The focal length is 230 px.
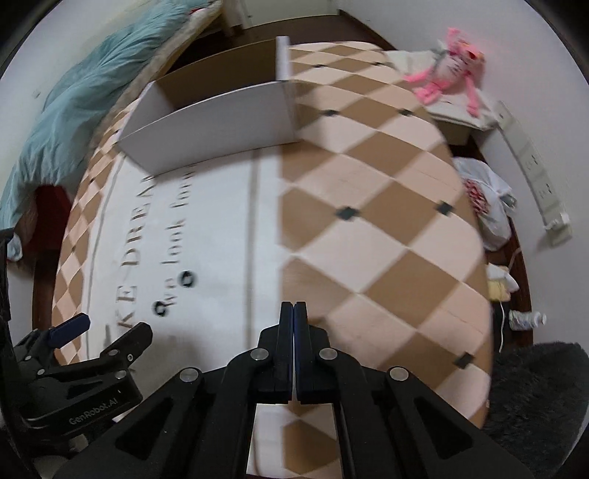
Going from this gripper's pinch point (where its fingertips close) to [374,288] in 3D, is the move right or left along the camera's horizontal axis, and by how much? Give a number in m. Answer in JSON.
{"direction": "right", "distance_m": 0.055}

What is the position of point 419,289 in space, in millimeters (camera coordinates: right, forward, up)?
(89, 141, -28)

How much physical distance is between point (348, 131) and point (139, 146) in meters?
0.205

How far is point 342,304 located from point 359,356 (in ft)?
0.127

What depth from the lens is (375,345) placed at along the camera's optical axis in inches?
5.36

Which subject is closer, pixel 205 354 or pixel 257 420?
pixel 257 420

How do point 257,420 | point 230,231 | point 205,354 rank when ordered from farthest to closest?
point 230,231 > point 205,354 > point 257,420

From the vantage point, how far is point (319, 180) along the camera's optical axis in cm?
18.0

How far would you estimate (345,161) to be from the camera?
18.1 cm

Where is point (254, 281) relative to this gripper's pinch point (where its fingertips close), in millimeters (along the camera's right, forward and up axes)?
(-29, 35, 14)

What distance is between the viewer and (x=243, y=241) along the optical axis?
6.90 inches

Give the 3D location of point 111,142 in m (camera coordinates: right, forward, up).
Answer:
(-0.338, 0.286, 0.203)

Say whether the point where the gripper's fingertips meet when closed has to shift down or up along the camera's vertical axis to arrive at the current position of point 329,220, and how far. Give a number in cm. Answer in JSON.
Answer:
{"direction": "up", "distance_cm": 5.9}

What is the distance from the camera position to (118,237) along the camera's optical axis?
206mm

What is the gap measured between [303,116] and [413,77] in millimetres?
655

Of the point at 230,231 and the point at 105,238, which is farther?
the point at 105,238

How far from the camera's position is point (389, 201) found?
6.45 inches

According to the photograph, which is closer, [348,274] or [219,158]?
[348,274]

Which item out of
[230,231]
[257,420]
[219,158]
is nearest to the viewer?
[257,420]

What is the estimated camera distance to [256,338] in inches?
5.97

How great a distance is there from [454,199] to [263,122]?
0.574 ft

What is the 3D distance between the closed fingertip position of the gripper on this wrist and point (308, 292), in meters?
0.029

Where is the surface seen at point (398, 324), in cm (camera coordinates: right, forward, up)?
(7.2, 13.7, -5.0)

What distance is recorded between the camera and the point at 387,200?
0.539 feet

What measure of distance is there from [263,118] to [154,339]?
0.695ft

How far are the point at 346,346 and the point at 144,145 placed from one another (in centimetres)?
24.7

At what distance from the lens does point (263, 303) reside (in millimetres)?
158
